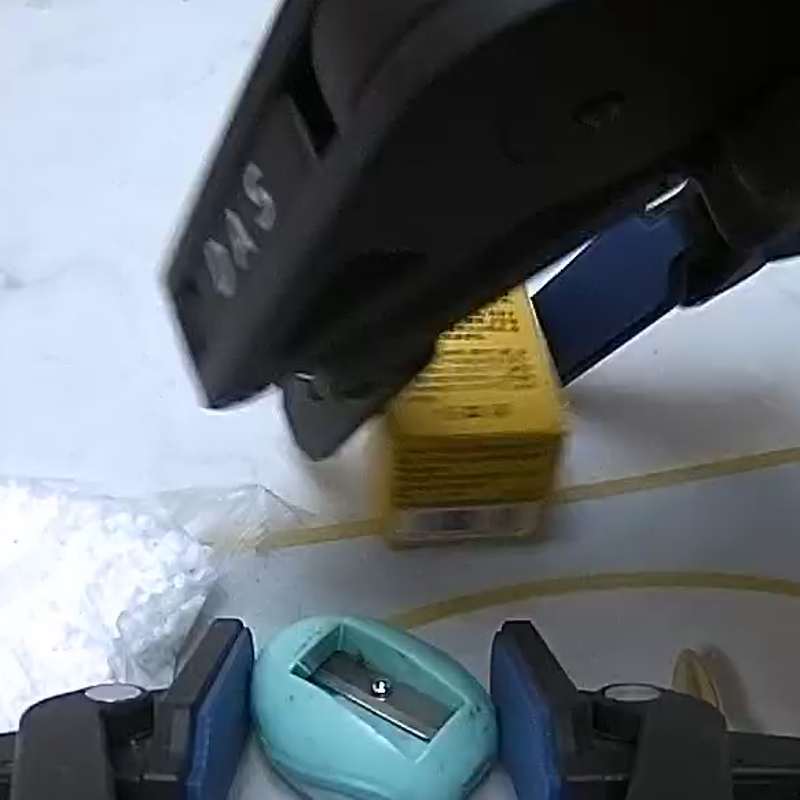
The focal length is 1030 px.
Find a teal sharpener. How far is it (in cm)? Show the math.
Position in the image: (378, 727)
Edge pixels: (261, 651), (473, 792)
Apparent size = sqrt((473 - 261)^2 + (792 - 651)^2) = 255 px
Real size ≈ 3.7 cm
Distance from the camera = focal length * real size / apparent size = 1030 * 3.7 / 255 = 14.9 cm
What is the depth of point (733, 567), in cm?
18.8
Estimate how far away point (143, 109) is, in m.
0.31
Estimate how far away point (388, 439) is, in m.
0.17
